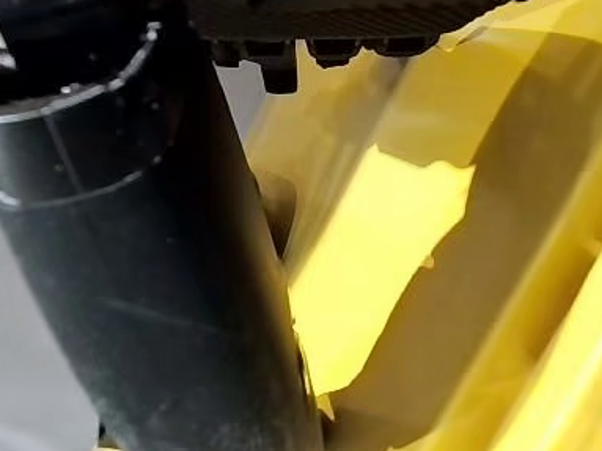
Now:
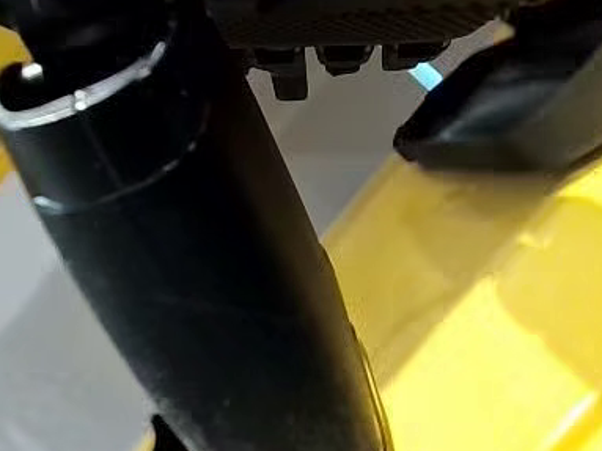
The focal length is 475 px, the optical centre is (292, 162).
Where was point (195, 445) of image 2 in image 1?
on the gripper
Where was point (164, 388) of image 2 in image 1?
on the gripper
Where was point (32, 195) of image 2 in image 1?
on the gripper
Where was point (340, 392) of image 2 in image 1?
on the gripper
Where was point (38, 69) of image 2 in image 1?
on the gripper
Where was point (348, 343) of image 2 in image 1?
on the gripper
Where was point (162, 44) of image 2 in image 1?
on the gripper
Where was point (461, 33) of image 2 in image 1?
on the gripper
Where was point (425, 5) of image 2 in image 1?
on the gripper
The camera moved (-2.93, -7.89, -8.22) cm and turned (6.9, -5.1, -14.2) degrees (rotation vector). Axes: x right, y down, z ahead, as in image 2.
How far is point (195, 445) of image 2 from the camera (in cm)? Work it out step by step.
Same point in image 1: it moves with the camera, so can't triangulate
Depth by eye ≈ 7.3 cm
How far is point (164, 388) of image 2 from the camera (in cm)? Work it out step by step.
Same point in image 1: it moves with the camera, so can't triangulate
Depth by eye ≈ 6.6 cm
